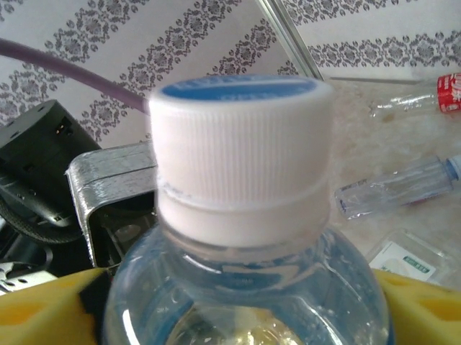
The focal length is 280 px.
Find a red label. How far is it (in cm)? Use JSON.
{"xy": [449, 84], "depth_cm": 45.1}
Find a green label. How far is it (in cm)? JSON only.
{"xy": [407, 259], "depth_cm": 33.8}
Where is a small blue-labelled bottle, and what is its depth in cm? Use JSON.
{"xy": [243, 265], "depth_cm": 6.8}
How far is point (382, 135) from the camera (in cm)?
54.8
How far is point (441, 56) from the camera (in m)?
0.504
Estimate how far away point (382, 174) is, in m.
0.495
